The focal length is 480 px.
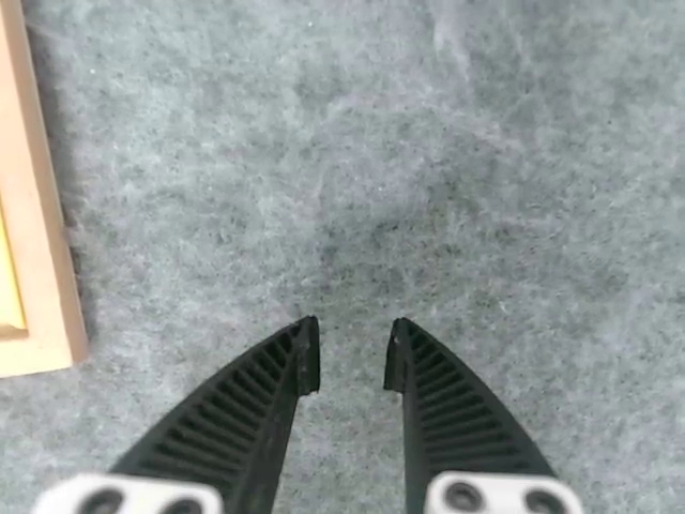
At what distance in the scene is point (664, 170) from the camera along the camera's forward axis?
139 millimetres

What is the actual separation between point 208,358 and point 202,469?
0.197 feet

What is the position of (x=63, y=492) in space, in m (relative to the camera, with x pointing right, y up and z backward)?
(-0.043, -0.035, -0.071)

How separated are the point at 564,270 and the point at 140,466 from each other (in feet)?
0.388

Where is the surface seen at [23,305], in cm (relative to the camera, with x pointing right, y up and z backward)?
(-8.5, -1.2, -12.5)

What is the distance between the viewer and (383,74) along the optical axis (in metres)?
0.132

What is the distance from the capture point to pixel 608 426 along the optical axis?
5.80 inches

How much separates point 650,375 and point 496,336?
4.9 cm

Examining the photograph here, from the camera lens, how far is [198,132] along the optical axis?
0.431ft

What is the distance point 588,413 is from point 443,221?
74mm

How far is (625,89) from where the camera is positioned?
13.6 cm

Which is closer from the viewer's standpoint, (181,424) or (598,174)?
(181,424)

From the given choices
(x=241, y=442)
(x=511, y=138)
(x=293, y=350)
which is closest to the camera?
(x=241, y=442)

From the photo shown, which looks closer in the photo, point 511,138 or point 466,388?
point 466,388

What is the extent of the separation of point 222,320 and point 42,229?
0.166ft

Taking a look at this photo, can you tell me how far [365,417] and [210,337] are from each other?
51mm

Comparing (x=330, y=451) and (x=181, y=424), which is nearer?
(x=181, y=424)

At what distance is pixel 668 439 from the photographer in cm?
14.9

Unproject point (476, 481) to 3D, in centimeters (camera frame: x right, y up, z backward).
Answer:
(1.9, -3.5, -7.5)

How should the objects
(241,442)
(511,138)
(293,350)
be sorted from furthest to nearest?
(511,138) → (293,350) → (241,442)

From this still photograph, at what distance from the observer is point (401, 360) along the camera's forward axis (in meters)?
0.113

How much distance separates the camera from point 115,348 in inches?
5.39

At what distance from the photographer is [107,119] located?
0.427ft
